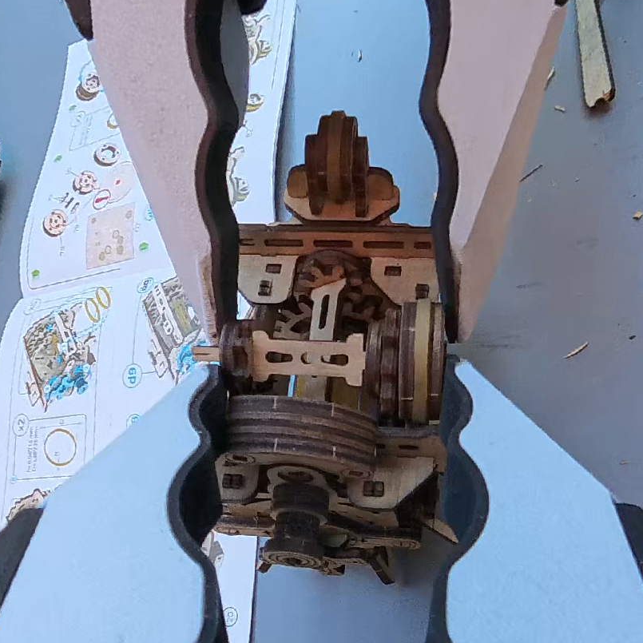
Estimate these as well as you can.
dist pixel [498, 116] to pixel [487, 471] (centimeters) = 6.7
dist pixel [408, 593] to pixel [103, 497] (centimeters) = 12.2
dist pixel [34, 9] to pixel [490, 240] (centimeters) = 38.4
distance camera to pixel [490, 240] (centimeters) = 13.6
farther one between pixel [408, 593] and pixel [103, 497] = pixel [408, 593]
distance from camera to pixel [72, 408] (centimeters) = 27.2
viewer distance to pixel [34, 9] (centimeters) = 41.9
distance from camera to pixel [487, 471] (centimeters) = 9.5
